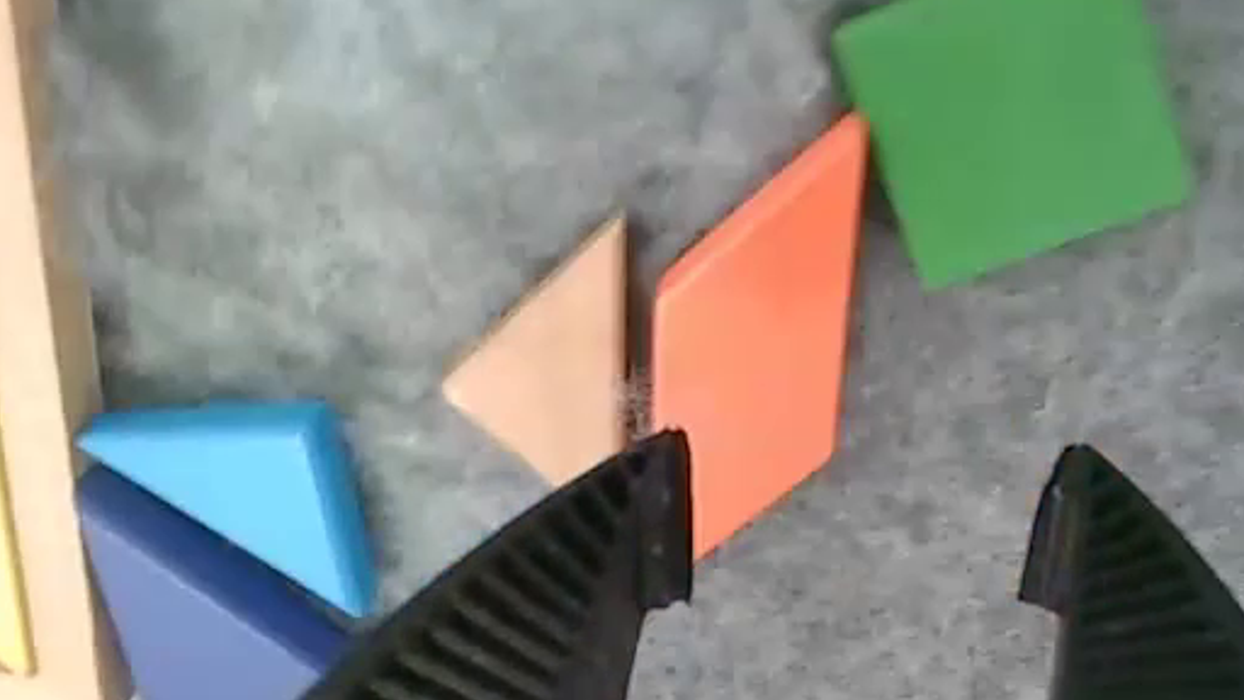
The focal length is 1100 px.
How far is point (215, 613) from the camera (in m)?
0.166
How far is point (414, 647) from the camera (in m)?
0.091
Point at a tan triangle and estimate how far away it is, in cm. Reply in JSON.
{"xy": [562, 377], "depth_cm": 15.3}
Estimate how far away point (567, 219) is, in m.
0.152
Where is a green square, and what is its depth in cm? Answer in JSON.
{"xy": [1019, 100], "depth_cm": 13.6}
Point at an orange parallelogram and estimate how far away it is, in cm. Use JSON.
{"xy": [759, 334], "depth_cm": 14.8}
